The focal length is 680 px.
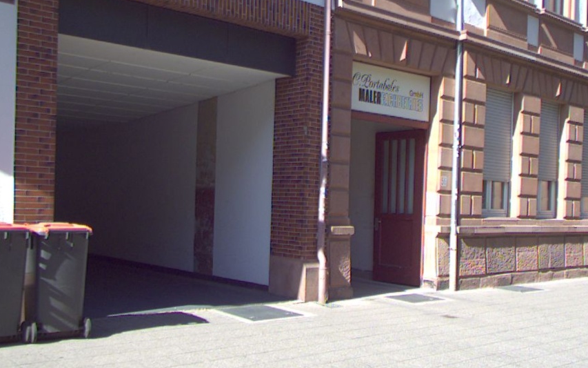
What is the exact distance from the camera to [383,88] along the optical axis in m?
10.8

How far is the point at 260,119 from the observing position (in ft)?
34.4

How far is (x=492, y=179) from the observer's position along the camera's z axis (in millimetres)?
12713

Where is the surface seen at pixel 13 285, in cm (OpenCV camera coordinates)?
(-250, 87, 597)

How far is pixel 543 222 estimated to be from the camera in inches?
524

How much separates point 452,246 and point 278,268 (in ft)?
11.1

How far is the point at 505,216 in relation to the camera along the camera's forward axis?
12.6 meters

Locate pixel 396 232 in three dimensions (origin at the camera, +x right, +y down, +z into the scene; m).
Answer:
(1.80, 0.83, 12.14)

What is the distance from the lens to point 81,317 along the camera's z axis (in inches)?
250

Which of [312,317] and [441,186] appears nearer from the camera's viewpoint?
[312,317]

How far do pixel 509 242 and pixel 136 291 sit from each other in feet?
23.0

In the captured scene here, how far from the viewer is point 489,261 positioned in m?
12.1

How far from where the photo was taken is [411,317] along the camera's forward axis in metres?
8.31

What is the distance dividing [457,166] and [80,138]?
8403mm

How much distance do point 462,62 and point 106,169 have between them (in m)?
7.45

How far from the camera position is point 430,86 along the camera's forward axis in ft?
37.9

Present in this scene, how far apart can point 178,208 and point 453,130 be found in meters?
4.93

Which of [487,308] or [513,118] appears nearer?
[487,308]

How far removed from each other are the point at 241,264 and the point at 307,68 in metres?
3.18

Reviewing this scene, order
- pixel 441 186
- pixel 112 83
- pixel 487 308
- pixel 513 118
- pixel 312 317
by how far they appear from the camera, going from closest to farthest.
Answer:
pixel 312 317
pixel 487 308
pixel 112 83
pixel 441 186
pixel 513 118

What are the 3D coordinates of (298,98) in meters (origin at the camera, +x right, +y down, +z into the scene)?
(0.06, -1.14, 9.63)

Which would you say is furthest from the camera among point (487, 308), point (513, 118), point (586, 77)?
point (586, 77)

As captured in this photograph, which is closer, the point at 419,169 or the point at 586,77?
the point at 419,169
